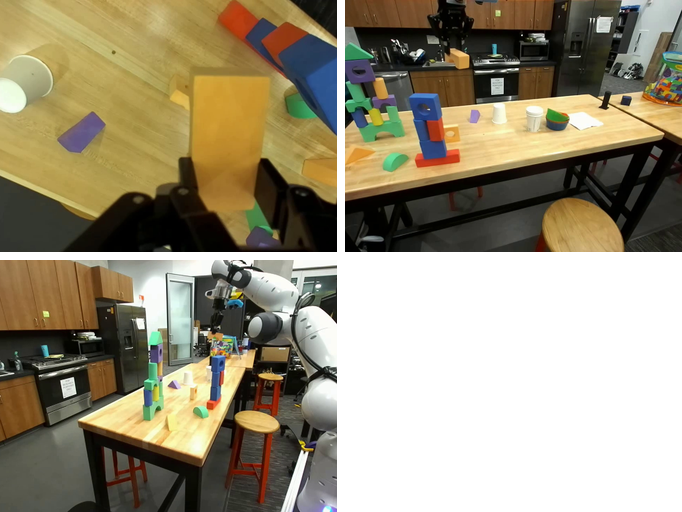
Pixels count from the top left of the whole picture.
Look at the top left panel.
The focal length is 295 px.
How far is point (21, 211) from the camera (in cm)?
199.8
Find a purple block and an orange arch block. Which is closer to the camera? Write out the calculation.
Purple block: at (82, 133), depth: about 56.3 cm
Orange arch block: at (230, 120), depth: about 15.5 cm
Compare the depths: 15.5 < 56.3
Answer: orange arch block
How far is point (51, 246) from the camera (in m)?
2.178
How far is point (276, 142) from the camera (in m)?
0.604
